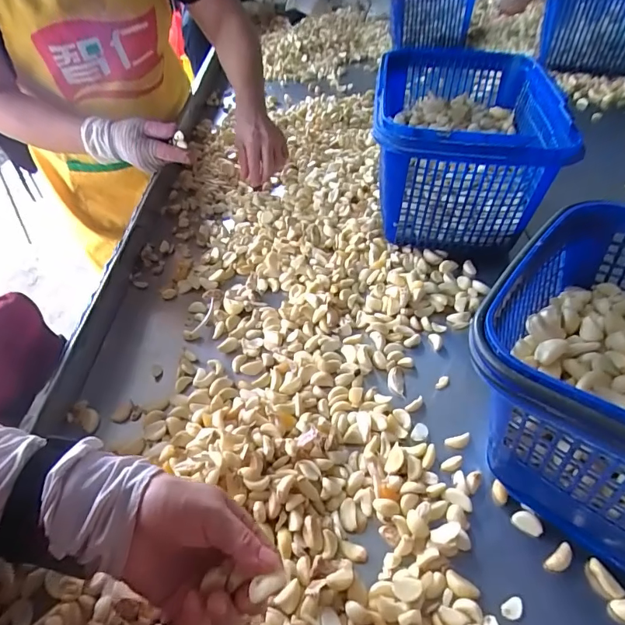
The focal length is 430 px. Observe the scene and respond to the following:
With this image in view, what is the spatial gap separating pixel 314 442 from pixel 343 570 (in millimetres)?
111

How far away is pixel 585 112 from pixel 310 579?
0.991 meters

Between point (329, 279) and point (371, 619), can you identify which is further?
point (329, 279)

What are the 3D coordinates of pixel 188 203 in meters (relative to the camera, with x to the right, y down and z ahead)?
(-0.221, -0.195, 0.773)

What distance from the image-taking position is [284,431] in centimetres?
43.4

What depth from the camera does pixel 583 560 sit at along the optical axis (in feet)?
1.123

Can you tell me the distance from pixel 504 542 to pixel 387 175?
0.401 m

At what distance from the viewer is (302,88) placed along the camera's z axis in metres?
1.089

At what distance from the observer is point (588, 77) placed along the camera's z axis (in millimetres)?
923

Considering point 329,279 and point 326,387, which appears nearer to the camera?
point 326,387

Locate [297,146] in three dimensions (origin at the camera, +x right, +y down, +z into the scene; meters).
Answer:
(-0.030, -0.327, 0.853)

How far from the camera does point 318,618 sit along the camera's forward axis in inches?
12.58

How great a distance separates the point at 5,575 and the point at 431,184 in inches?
22.00

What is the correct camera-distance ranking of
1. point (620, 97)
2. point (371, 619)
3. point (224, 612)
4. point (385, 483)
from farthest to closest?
point (620, 97) → point (385, 483) → point (371, 619) → point (224, 612)

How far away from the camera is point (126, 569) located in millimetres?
277

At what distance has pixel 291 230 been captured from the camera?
648 millimetres

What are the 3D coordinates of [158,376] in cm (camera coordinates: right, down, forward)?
(-18.4, 7.7, 51.7)

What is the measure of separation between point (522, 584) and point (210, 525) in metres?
0.249

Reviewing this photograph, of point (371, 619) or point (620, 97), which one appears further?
point (620, 97)

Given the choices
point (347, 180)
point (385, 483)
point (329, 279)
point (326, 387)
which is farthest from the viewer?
point (347, 180)

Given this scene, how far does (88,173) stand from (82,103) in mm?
152

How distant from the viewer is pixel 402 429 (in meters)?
0.429

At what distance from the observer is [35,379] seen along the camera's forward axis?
422 millimetres
